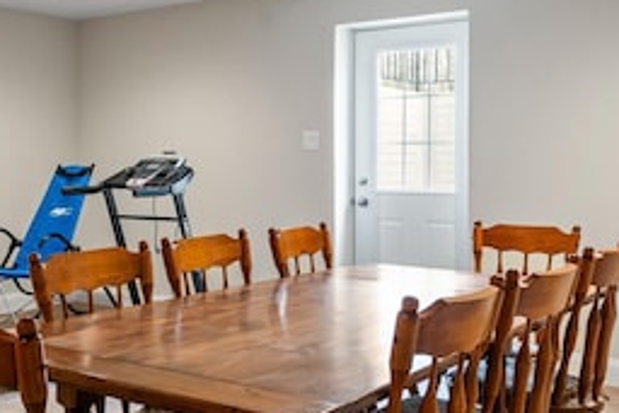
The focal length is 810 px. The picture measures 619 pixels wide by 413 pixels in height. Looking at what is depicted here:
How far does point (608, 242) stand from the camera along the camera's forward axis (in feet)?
14.6

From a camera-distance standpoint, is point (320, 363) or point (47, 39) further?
point (47, 39)

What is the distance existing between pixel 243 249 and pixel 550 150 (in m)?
2.33

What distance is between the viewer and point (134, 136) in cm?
636

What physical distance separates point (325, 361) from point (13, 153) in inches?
196

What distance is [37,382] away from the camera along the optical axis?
1.25 m

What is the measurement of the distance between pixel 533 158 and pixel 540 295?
271cm

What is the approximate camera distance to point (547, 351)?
214cm

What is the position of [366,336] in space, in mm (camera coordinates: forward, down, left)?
(2095, 327, -138)

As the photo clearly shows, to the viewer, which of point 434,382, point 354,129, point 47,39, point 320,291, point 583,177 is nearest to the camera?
point 434,382

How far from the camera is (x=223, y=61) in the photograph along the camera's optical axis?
5.82 metres

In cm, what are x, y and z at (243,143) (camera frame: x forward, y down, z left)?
(577, -45, 48)

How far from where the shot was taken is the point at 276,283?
9.56 ft

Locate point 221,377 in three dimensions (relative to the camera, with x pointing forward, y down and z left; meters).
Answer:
(1.68, 0.35, 0.18)

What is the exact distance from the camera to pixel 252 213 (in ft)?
18.9

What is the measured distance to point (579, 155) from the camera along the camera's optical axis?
4.45 meters

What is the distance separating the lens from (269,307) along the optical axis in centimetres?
244

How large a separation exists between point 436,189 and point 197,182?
185 centimetres

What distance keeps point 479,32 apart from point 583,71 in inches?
24.6

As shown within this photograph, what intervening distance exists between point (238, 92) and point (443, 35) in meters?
1.53

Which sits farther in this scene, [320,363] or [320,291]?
[320,291]

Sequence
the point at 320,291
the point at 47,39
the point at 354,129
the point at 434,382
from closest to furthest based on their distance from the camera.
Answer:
1. the point at 434,382
2. the point at 320,291
3. the point at 354,129
4. the point at 47,39

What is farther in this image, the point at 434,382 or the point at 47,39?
the point at 47,39
